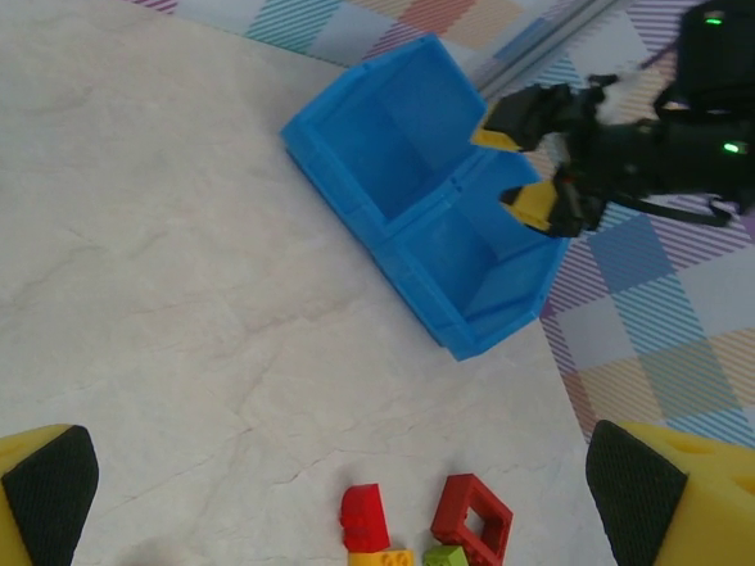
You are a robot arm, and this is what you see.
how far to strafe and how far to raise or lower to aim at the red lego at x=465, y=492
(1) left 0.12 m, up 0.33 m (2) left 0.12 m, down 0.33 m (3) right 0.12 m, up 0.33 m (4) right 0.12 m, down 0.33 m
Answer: (4) right 0.12 m, down 0.33 m
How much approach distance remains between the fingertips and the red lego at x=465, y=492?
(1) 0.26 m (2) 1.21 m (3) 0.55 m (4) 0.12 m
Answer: (1) 0.26 m
